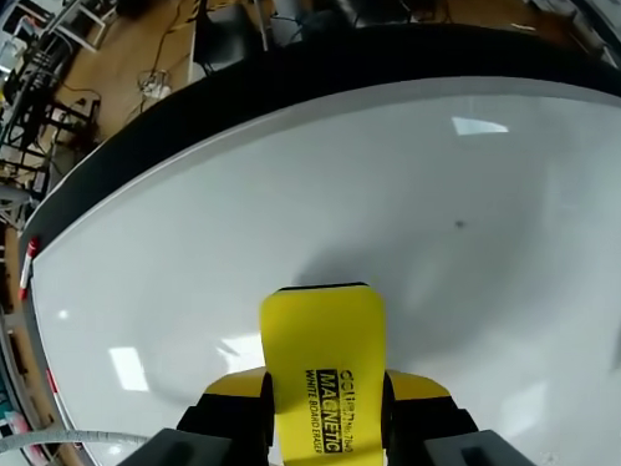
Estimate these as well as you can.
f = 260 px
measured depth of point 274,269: 14.1 cm
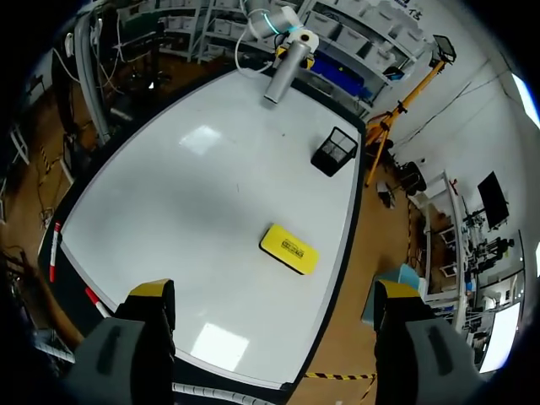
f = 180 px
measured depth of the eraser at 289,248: 31.6 cm
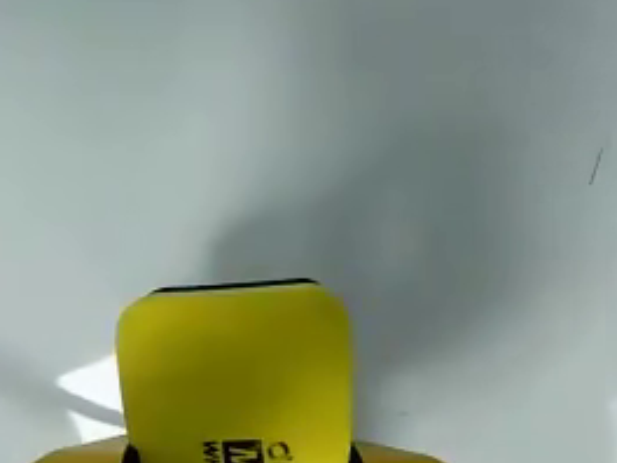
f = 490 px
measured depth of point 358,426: 16.4 cm
